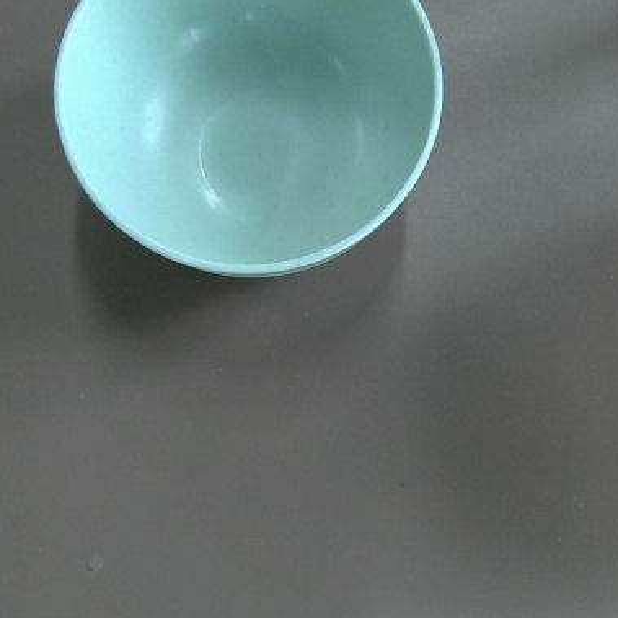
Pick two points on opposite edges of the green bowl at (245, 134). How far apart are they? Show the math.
Real size ≈ 12.8 cm
Edges: (61, 136), (436, 136)
Apparent size = 436 - 61 = 375 px
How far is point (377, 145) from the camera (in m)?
0.291
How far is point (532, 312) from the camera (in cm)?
31.1
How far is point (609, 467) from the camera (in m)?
0.304
